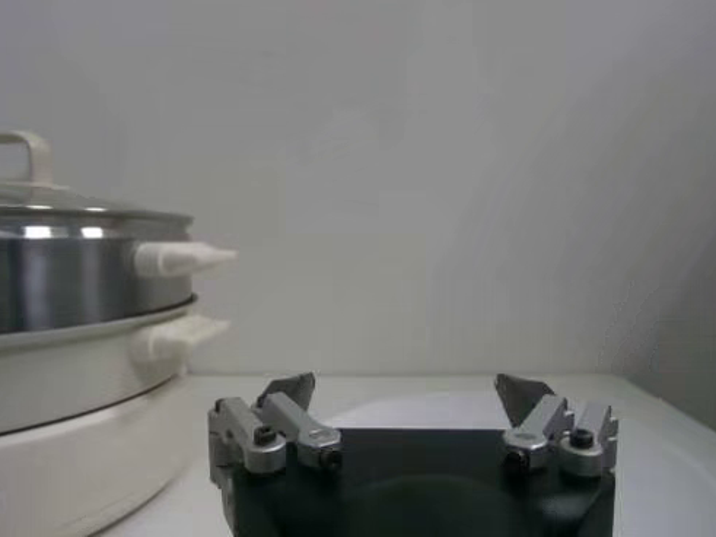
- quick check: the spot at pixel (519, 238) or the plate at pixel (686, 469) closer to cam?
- the plate at pixel (686, 469)
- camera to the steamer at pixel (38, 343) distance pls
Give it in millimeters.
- 321 mm
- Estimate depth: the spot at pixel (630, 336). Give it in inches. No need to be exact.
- 27 in
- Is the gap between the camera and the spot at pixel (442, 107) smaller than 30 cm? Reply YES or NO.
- NO
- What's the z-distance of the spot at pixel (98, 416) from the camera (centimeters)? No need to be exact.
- 35 cm
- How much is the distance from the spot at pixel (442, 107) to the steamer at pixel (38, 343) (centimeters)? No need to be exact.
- 56 cm
